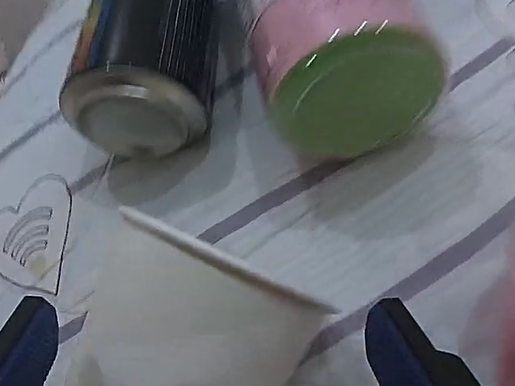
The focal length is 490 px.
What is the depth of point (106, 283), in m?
0.133
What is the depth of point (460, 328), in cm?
13.9
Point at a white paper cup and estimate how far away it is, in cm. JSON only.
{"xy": [189, 345], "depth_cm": 12.4}
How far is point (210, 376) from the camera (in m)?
0.124
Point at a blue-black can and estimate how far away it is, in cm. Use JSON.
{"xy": [137, 91], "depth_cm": 18.8}
